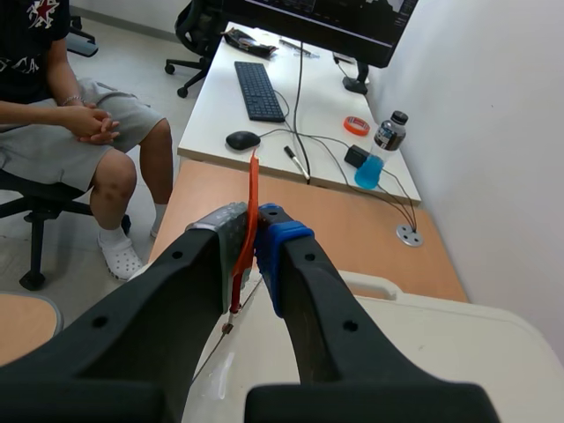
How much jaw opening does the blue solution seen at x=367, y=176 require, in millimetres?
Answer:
~58 millimetres.
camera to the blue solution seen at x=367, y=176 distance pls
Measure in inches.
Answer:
~37.1 inches.
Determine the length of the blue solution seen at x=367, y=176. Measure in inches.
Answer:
~3.7 inches.
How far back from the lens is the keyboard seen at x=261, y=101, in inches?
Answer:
~43.3 inches.
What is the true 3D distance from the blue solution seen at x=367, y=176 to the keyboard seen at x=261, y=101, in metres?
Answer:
~0.424 metres.
